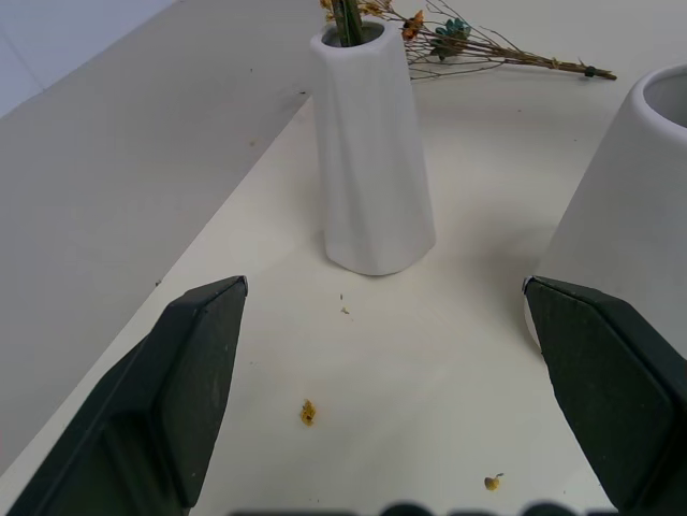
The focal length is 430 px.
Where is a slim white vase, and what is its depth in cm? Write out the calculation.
Pixel: (378, 206)
Edges: (319, 154), (420, 140)
Size in pixels = √((420 - 319)² + (154 - 140)²) = 102 px
Real size ≈ 5.7 cm
Depth = focal length × real size / size in pixels = 430 × 5.7 / 102 = 24.0 cm
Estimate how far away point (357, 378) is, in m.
0.244
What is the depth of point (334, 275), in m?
0.296
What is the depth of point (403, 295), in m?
0.277
